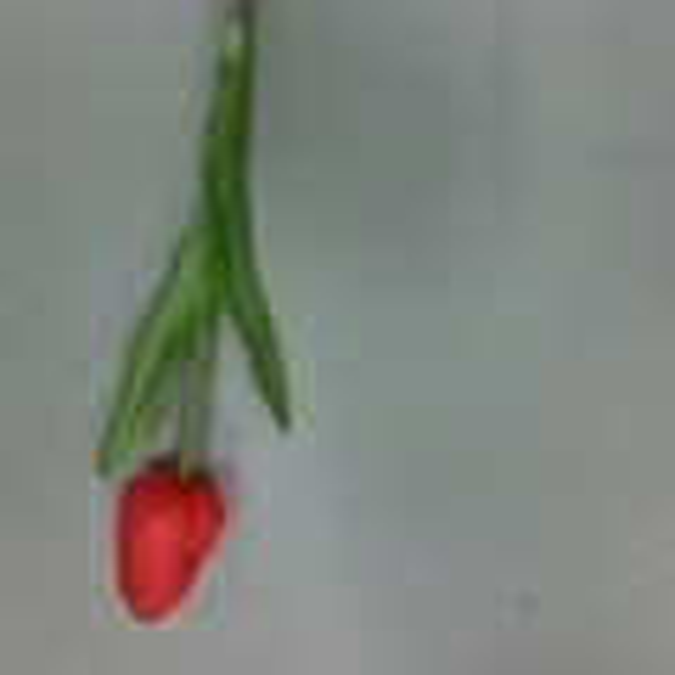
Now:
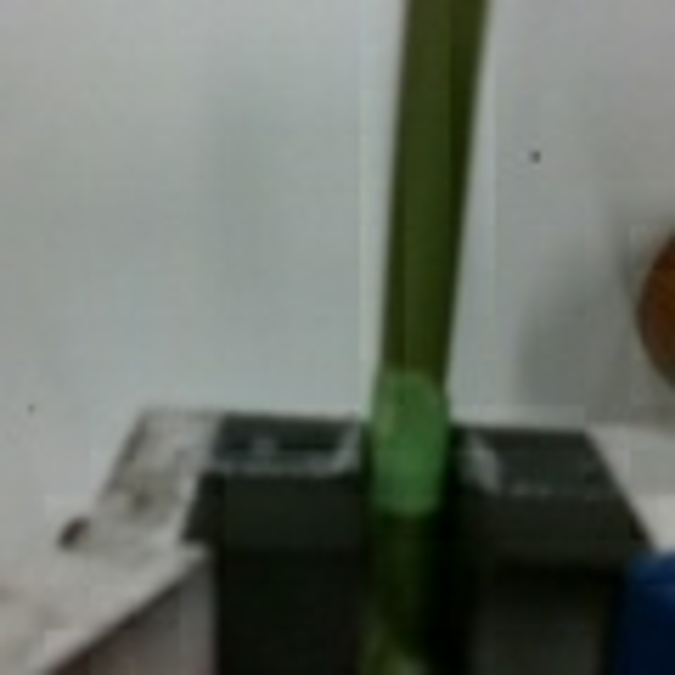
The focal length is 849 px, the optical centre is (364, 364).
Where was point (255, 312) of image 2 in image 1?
[423, 503]
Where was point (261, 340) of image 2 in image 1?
[428, 530]
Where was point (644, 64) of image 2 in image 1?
out of view
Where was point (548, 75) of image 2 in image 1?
out of view
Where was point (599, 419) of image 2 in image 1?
out of view
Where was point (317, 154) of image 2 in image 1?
[503, 348]
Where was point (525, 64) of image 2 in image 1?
out of view
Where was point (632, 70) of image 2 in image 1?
out of view
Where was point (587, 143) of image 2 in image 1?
out of view
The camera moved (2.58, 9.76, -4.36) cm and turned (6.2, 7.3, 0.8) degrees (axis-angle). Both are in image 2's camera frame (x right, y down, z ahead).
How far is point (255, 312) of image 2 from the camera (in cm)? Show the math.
Match in image 1: (423, 503)
Lens distortion: small
With the camera's turn undone = (423, 503) rotated by (-6.2, -7.3, -0.8) degrees = (317, 599)
Disparity in y = 599 - 312 = 287 px
Pixels from centre = 599 - 364 = 235 px
Depth = (focal length · move down - pixels from centre · move ahead) / disparity = (849 · 9.76 - 235 · (-4.36)) / 287 = (8286.24 - (-1024.6)) / 287 = 9310.84 / 287 = 32.4 cm
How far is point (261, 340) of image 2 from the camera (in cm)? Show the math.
Match in image 1: (428, 530)
Lens distortion: small
With the camera's turn undone = (428, 530) rotated by (-6.2, -7.3, -0.8) degrees = (323, 627)
Disparity in y = 627 - 340 = 287 px
Pixels from centre = 627 - 364 = 263 px
Depth = (focal length · move down - pixels from centre · move ahead) / disparity = (849 · 9.76 - 263 · (-4.36)) / 287 = (8286.24 - (-1146.68)) / 287 = 9432.92 / 287 = 32.9 cm
